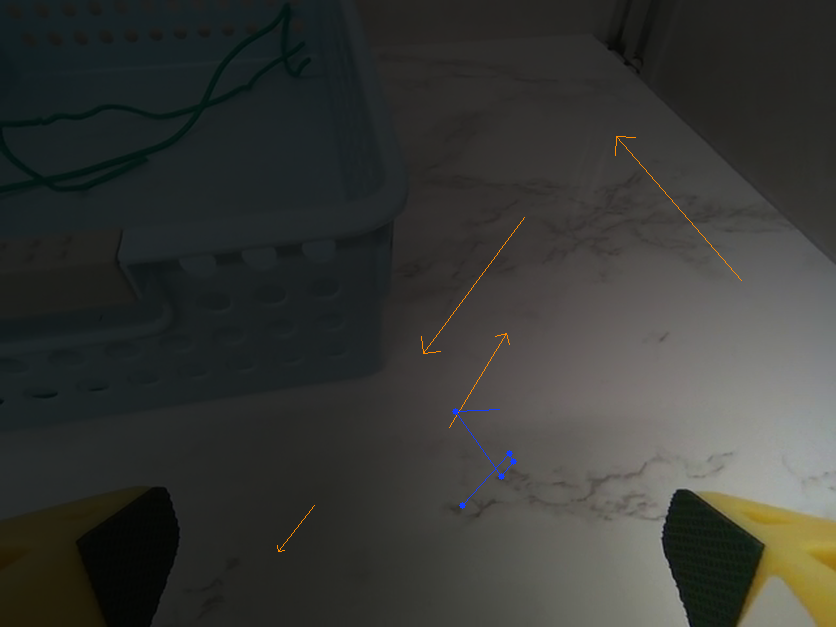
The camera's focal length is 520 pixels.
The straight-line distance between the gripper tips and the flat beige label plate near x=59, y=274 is 3 in.
